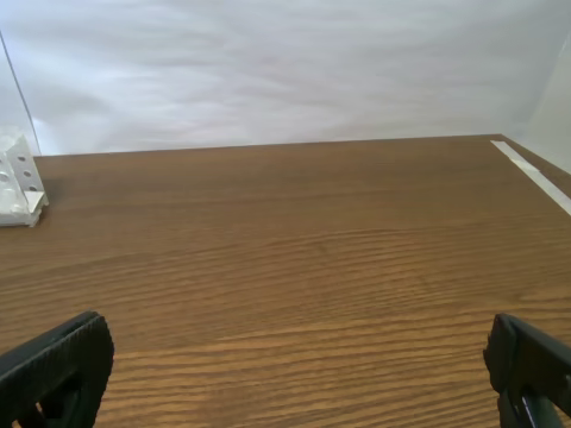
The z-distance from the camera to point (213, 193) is 0.498 meters.
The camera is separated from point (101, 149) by 0.591 meters.
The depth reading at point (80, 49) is 0.515 meters.
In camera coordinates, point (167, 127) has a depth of 0.591 meters.
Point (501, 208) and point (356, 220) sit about 0.193 meters from each other.
